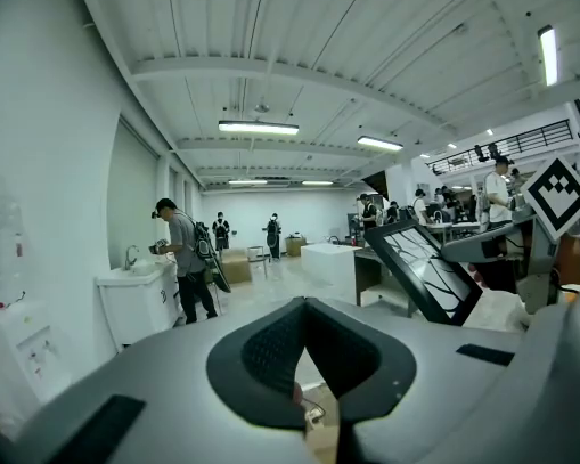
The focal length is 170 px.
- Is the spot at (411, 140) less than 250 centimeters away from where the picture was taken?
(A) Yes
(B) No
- B
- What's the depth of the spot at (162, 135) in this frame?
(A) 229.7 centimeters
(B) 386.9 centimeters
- A
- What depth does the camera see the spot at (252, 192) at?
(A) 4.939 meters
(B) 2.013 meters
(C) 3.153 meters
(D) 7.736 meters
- A
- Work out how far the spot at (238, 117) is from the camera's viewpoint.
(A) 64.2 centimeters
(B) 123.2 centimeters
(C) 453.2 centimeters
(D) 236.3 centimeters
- D
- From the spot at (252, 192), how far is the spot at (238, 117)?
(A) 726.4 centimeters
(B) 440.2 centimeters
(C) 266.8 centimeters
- C
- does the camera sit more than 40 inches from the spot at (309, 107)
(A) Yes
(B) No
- A
